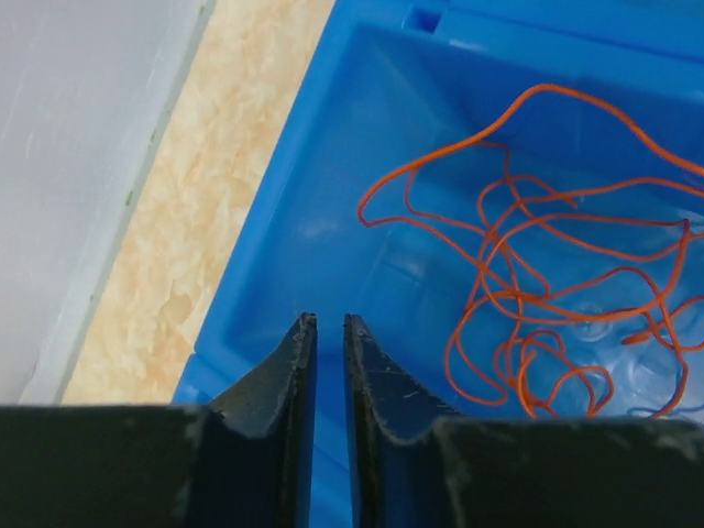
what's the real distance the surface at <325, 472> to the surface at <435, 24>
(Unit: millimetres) About 155 mm.
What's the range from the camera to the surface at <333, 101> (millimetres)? About 176 mm.
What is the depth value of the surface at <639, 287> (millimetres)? About 221 mm.
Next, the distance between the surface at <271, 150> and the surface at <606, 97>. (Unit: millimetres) About 221 mm.
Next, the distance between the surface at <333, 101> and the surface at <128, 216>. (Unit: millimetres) About 276 mm.
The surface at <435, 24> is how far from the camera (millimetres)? About 157 mm.
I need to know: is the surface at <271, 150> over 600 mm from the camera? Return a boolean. False
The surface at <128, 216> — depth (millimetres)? About 385 mm.
